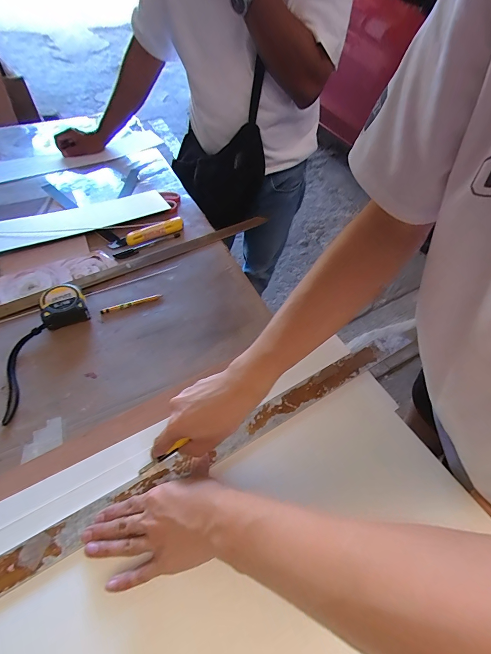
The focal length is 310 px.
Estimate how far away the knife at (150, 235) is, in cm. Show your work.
Edge pixels: (108, 247), (183, 222)
Actual size across the view ≈ 16.6 cm
Apparent size = sqrt((183 - 108)^2 + (247 - 222)^2) = 79 px
Distance from the camera = focal length * actual size / apparent size = 310 * 16.6 / 79 = 65.1 cm
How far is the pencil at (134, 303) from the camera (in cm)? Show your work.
Edge pixels: (100, 312), (161, 296)
Actual size across the view ≈ 11.4 cm
Apparent size = sqrt((161 - 100)^2 + (312 - 296)^2) = 63 px
Distance from the camera = focal length * actual size / apparent size = 310 * 11.4 / 63 = 56.1 cm
